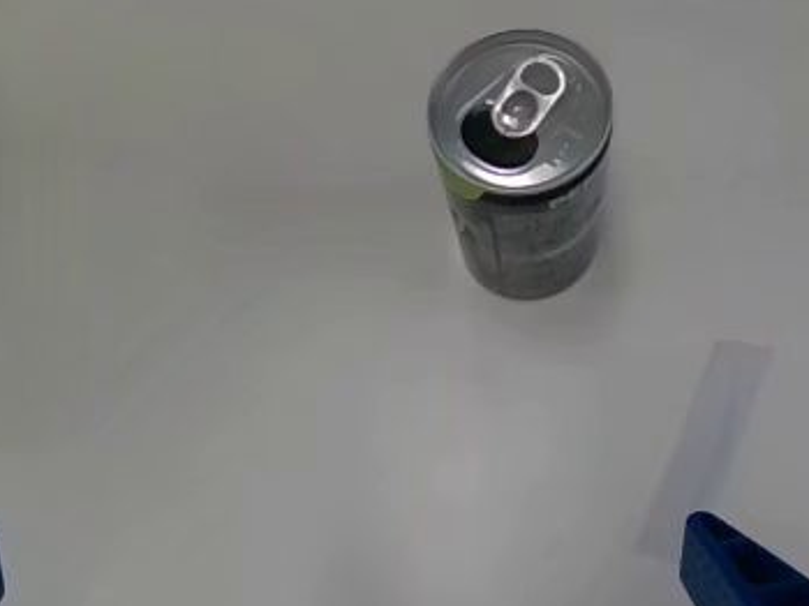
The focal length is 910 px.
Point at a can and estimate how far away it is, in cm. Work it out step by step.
Position in the image: (521, 144)
Edges: (440, 164), (604, 164)
Apparent size = 604 − 440 = 164 px
Actual size ≈ 4.6 cm
Depth = focal length × actual size ÷ apparent size = 910 × 4.6 ÷ 164 = 25.5 cm
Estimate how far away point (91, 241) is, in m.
0.39
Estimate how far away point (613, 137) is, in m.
0.36
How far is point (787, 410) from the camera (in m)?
0.31
